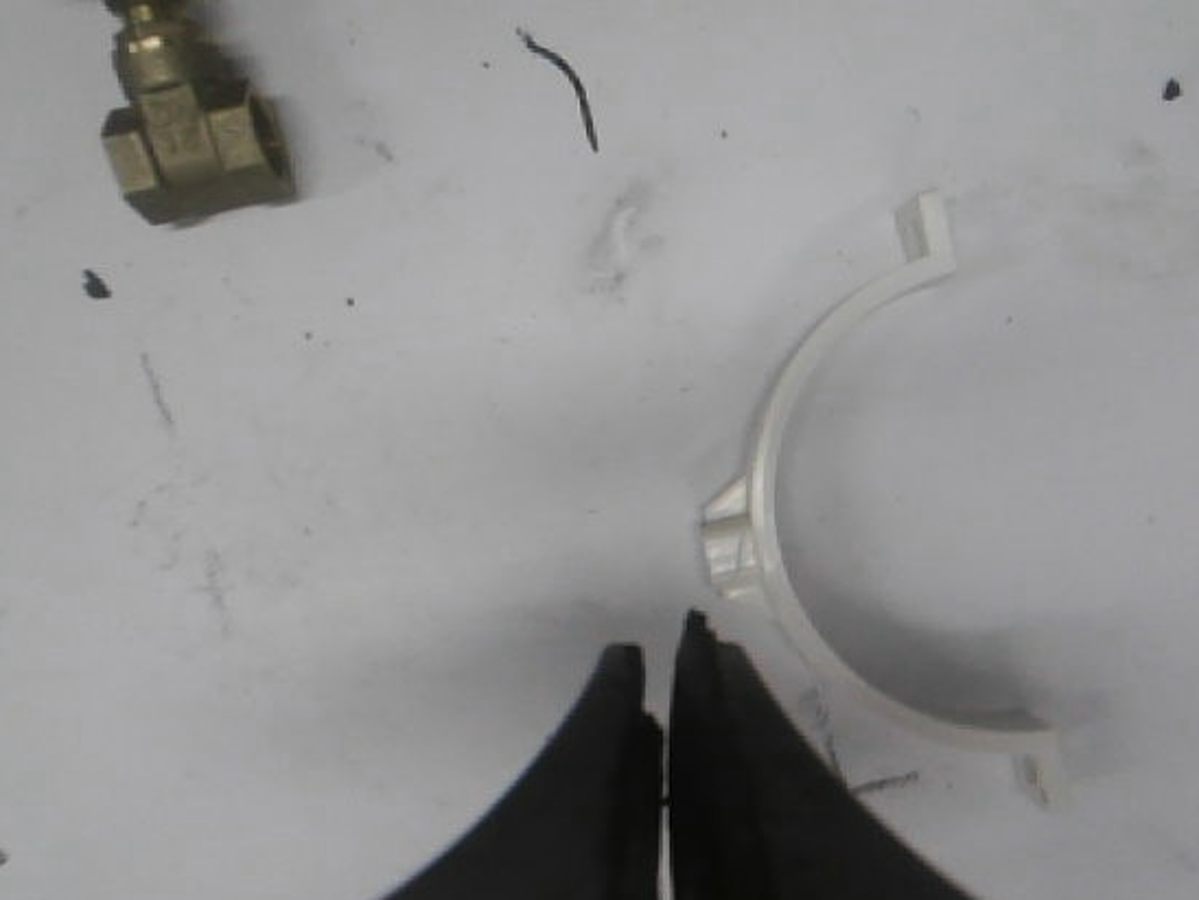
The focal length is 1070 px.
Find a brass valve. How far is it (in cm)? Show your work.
Pixel: (198, 147)
Endpoints: (107, 119), (250, 88)
Size in pixels = sqrt((250 - 107)^2 + (119 - 88)^2) = 146 px
Actual size ≈ 3.3 cm
Depth = focal length * actual size / size in pixels = 1070 * 3.3 / 146 = 24.2 cm
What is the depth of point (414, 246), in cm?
26.6
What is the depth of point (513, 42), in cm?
26.8
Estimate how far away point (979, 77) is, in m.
0.271
